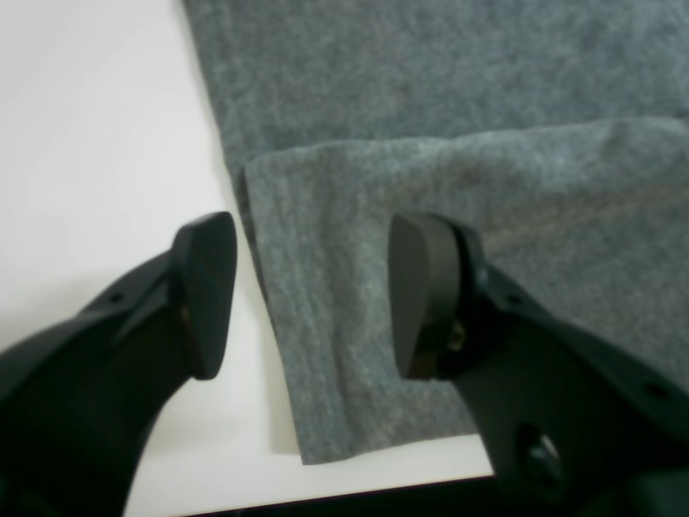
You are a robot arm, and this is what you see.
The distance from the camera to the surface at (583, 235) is 17 centimetres.
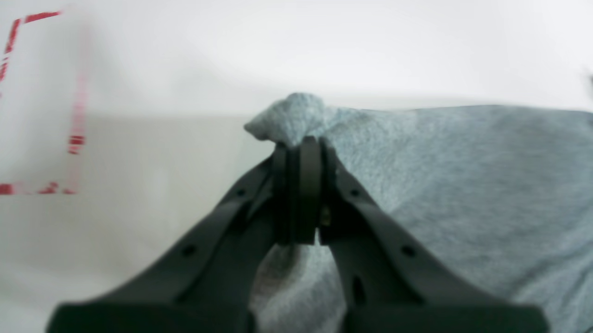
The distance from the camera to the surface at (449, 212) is 19 centimetres.
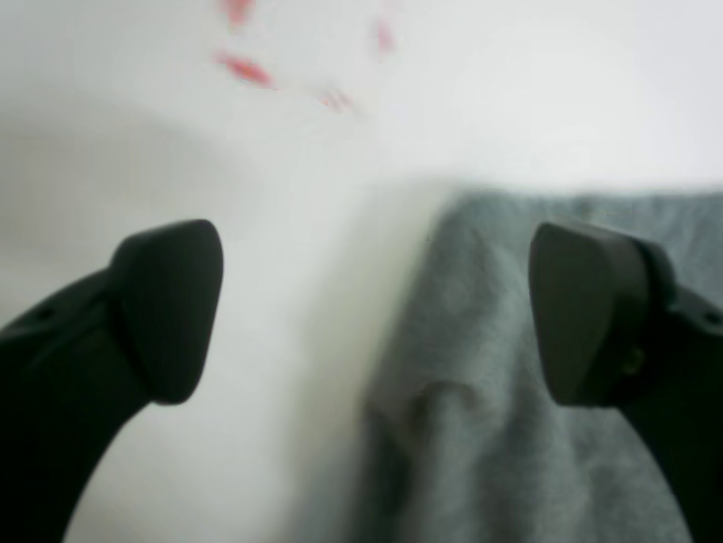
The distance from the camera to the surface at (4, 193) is 22 centimetres.
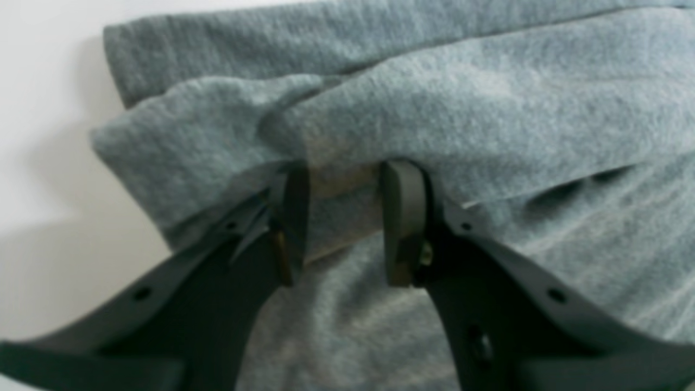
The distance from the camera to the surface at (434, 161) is 11 centimetres.
